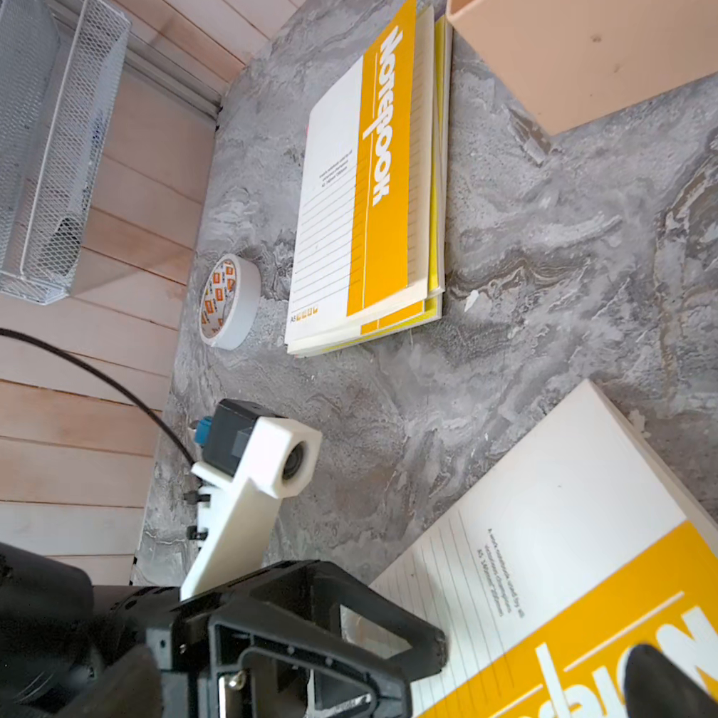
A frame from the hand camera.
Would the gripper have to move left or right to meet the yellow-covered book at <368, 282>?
Left
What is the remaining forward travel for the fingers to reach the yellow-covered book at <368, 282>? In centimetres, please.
25.0 cm
